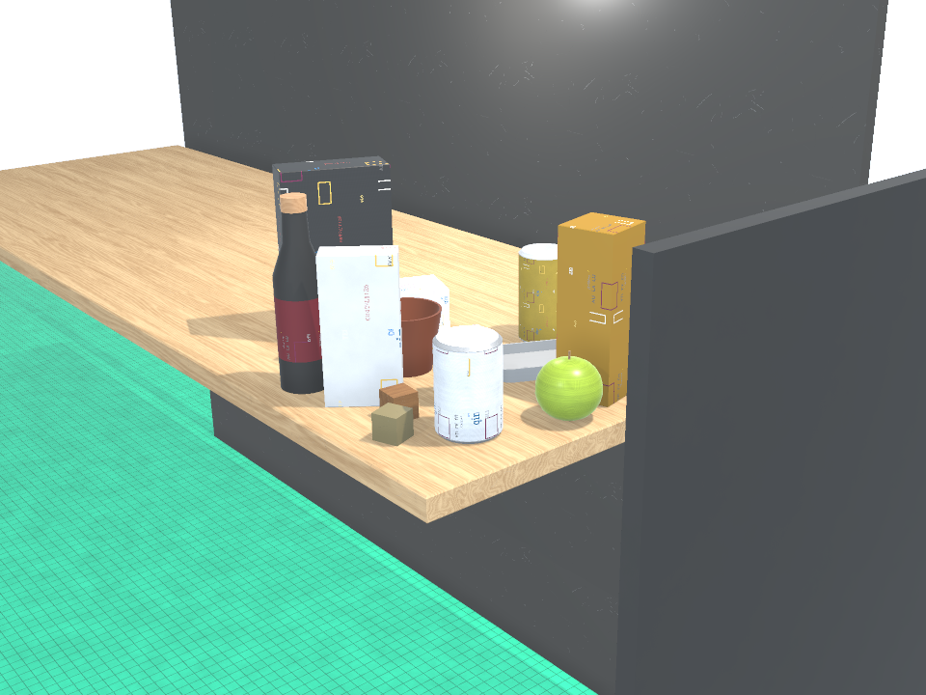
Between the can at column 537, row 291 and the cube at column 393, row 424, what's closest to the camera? cube
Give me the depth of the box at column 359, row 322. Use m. 1.28
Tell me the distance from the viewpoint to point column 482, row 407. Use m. 1.20
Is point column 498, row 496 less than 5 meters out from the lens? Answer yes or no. yes
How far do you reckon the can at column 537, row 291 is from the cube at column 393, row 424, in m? 0.34
